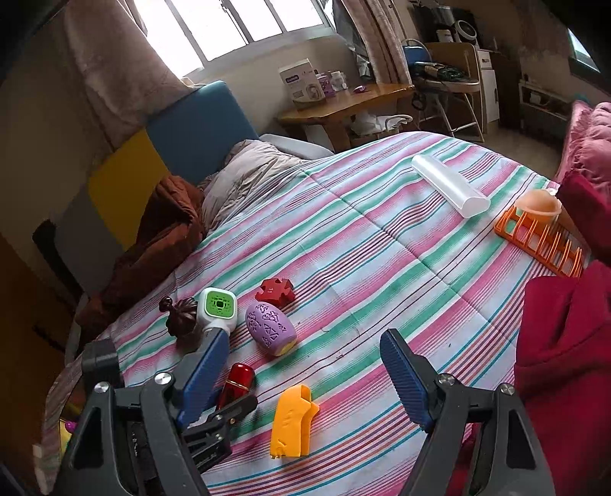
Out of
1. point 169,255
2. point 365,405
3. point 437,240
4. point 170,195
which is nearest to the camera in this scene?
point 365,405

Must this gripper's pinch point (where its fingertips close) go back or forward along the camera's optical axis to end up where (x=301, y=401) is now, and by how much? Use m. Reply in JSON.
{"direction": "forward", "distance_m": 0.040}

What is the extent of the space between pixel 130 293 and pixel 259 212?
333 mm

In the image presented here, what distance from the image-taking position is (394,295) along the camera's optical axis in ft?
0.75

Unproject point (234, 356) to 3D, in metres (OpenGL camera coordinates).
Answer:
(-0.082, -0.107, -0.256)

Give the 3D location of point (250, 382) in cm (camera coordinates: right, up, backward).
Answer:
(-5.5, -11.9, -21.6)

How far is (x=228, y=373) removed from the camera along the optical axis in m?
0.24

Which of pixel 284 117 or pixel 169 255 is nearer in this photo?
pixel 169 255

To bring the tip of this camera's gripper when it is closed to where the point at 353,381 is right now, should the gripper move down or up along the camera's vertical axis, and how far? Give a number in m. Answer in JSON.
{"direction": "down", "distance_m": 0.066}

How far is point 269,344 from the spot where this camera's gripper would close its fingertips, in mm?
112

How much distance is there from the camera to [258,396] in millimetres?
211

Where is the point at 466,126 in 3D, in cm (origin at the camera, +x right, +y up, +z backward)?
(115.4, 99.4, -114.1)

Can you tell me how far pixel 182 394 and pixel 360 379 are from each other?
163mm

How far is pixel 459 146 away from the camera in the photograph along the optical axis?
35.2 cm

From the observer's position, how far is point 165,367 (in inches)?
10.97

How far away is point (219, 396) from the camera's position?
0.21 m

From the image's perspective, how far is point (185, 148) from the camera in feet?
2.47

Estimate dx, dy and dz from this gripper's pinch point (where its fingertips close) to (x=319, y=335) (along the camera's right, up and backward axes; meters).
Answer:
(0.015, -0.034, -0.105)

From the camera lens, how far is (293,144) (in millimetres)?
670

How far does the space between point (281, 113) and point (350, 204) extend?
3.348ft

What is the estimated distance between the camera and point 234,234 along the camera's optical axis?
423mm

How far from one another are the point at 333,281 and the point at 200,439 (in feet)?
0.70

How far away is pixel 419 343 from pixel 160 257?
448 mm

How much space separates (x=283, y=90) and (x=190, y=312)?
1.24 meters

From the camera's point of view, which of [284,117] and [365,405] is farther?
[284,117]

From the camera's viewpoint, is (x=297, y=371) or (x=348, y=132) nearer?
(x=297, y=371)

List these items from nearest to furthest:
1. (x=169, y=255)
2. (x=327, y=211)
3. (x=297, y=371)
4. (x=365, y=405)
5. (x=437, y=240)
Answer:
(x=365, y=405), (x=297, y=371), (x=437, y=240), (x=327, y=211), (x=169, y=255)
